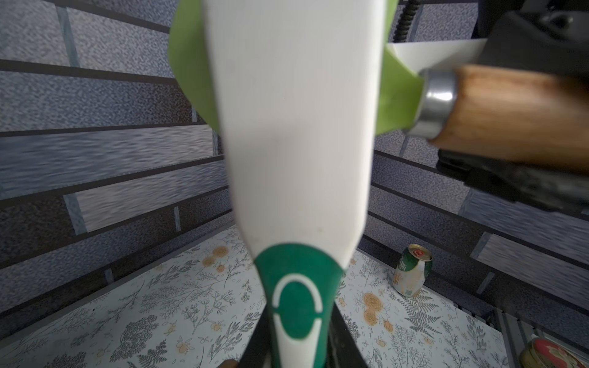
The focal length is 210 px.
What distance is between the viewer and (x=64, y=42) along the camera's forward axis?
297 mm

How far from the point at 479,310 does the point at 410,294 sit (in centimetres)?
23.1

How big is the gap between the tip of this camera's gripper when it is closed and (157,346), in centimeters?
40.7

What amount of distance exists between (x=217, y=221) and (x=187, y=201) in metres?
0.13

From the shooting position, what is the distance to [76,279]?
1.310 ft

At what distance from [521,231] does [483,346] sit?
0.25 meters

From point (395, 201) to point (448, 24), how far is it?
41.3 centimetres

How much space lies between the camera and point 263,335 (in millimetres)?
61

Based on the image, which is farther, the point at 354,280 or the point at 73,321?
the point at 354,280

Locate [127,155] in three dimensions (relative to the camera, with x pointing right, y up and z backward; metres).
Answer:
(-0.334, 0.050, -0.406)

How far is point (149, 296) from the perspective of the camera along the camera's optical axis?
420 millimetres

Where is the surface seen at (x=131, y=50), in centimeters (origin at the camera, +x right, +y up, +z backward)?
(-28.9, 21.5, -35.9)

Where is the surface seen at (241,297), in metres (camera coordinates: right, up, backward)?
(-0.121, -0.234, -0.450)

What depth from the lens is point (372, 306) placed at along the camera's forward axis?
0.49 metres

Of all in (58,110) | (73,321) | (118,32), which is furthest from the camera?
(73,321)

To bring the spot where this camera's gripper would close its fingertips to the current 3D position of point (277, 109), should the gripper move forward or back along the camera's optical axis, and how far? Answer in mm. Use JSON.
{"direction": "back", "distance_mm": 52}

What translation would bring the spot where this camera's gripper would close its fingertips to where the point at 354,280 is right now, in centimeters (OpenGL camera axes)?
(14.8, -18.9, -44.9)

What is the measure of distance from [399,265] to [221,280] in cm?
43.4

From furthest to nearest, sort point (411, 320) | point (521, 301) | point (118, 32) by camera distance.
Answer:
point (521, 301)
point (411, 320)
point (118, 32)

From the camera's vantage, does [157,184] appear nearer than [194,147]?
Yes

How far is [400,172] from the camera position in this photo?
588mm

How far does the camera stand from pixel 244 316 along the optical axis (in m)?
0.42

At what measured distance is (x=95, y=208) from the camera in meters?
0.39

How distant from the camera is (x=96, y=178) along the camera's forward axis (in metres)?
0.38

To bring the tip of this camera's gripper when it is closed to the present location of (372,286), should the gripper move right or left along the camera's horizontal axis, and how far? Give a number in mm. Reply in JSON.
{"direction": "right", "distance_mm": 194}

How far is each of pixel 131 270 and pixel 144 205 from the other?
5.99 inches

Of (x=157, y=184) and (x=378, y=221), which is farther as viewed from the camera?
(x=378, y=221)
